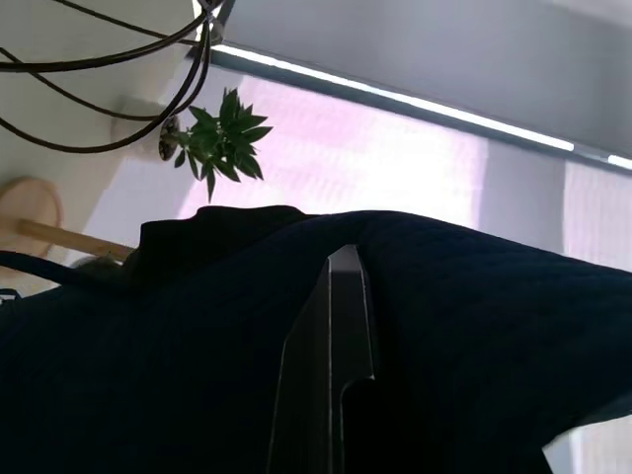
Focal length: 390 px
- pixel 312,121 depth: 113 centimetres.
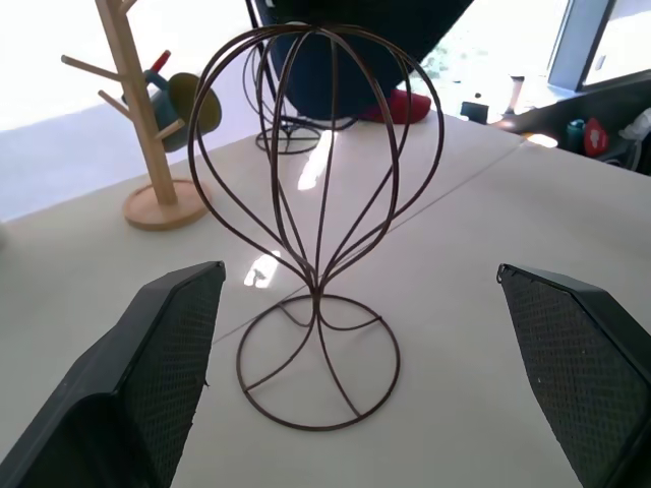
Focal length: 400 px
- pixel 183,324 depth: 8 centimetres.
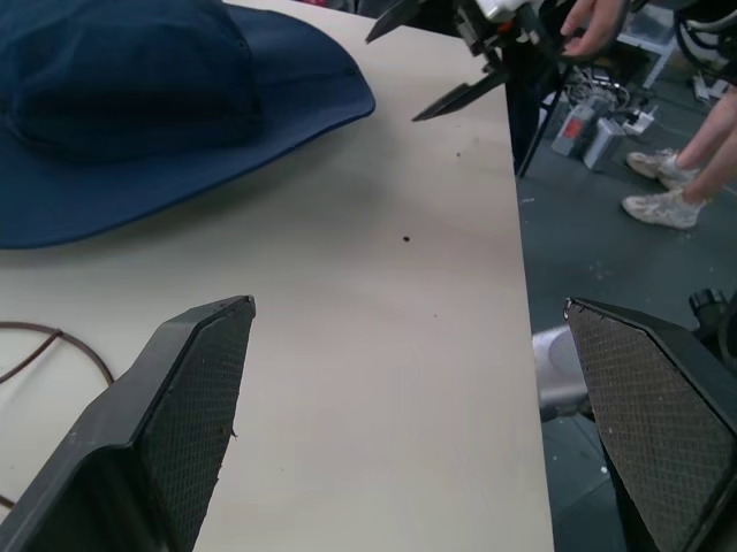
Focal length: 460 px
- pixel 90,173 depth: 32 centimetres.
